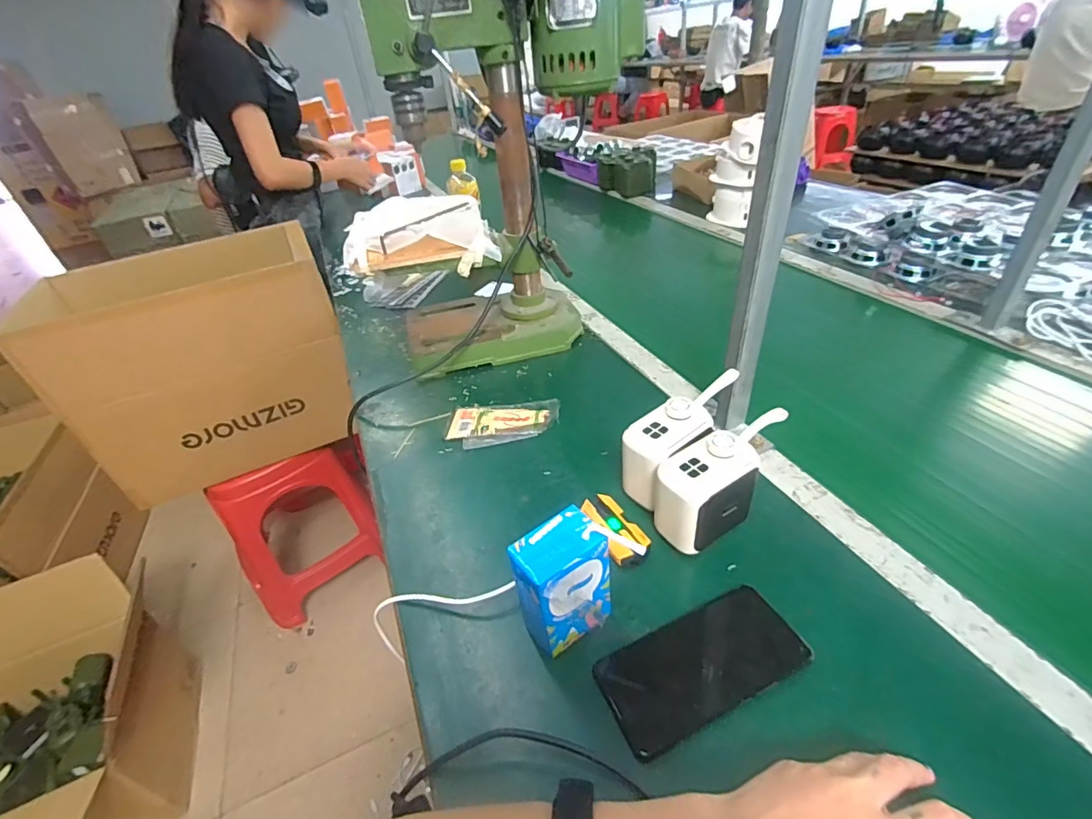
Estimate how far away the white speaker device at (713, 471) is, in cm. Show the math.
Edges: (653, 510), (788, 413)
Actual span across the view ≈ 15.6 cm
Span in the image = √((788 − 653)² + (510 − 413)²) = 166 px
Focal length ≈ 490 px
Depth = focal length × actual span ÷ span in the image = 490 × 15.6 ÷ 166 = 46.0 cm
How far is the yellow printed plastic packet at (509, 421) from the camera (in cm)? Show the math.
Edges: (448, 429), (557, 419)
Actual span across the view ≈ 14.3 cm
Span in the image = √((557 − 448)² + (429 − 419)²) = 109 px
Depth = focal length × actual span ÷ span in the image = 490 × 14.3 ÷ 109 = 64.3 cm
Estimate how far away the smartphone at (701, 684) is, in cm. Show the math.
Edges: (614, 719), (783, 618)
Actual span across the view ≈ 15.1 cm
Span in the image = √((783 − 614)² + (719 − 618)²) = 197 px
Depth = focal length × actual span ÷ span in the image = 490 × 15.1 ÷ 197 = 37.6 cm
